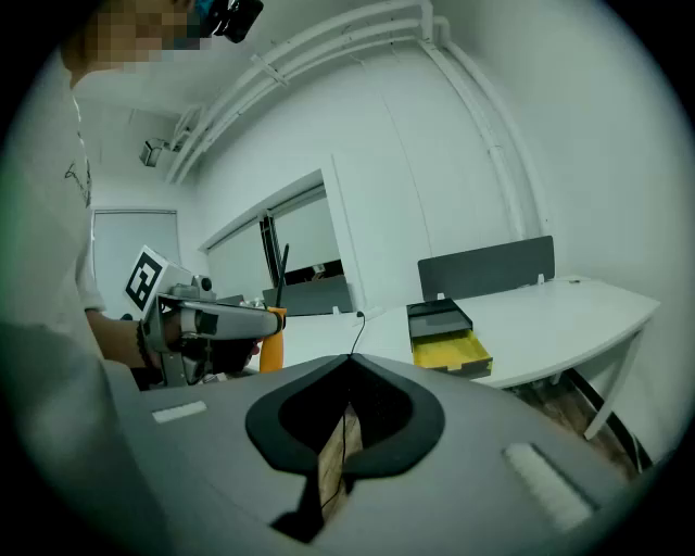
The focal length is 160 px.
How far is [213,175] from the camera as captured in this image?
5.219 ft

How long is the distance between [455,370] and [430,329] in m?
0.180

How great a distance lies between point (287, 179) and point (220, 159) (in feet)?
4.564

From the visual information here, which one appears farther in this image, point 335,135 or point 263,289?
point 263,289

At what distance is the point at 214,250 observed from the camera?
1904mm

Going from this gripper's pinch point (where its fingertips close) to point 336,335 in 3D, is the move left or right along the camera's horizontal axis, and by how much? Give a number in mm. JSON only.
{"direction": "left", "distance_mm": 57}

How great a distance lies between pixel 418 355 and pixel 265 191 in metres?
1.590

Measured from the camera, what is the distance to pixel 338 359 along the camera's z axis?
0.100 m

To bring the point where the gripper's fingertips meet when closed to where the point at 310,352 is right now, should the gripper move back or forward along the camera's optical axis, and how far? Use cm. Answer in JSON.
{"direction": "forward", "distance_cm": 52.3}

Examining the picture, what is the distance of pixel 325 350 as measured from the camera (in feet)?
2.038

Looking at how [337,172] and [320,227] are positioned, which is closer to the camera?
[337,172]

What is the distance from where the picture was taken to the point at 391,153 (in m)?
0.883

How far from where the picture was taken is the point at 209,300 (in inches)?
6.92

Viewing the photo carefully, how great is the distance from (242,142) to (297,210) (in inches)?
45.34

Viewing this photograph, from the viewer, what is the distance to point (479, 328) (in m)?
0.481

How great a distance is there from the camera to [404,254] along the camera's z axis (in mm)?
954

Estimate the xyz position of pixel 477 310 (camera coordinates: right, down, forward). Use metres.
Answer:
(0.566, 0.157, 0.612)

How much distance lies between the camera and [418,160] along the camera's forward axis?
0.836 meters

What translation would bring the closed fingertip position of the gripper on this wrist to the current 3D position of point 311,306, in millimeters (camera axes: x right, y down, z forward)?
(-266, 175, 1030)

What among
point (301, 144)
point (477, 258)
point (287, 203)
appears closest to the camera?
point (477, 258)

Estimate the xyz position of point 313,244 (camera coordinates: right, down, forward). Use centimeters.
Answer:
(-30.5, -25.2, 135.0)

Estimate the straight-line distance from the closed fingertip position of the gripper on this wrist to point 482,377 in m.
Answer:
0.420

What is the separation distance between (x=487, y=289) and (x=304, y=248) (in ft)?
4.387

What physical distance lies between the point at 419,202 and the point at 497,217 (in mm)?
478

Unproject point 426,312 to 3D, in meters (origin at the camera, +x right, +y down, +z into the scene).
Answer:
(0.299, 0.146, 0.597)

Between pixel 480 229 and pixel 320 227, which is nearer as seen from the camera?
pixel 480 229

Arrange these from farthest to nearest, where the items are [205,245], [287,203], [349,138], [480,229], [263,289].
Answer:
[205,245], [263,289], [287,203], [349,138], [480,229]
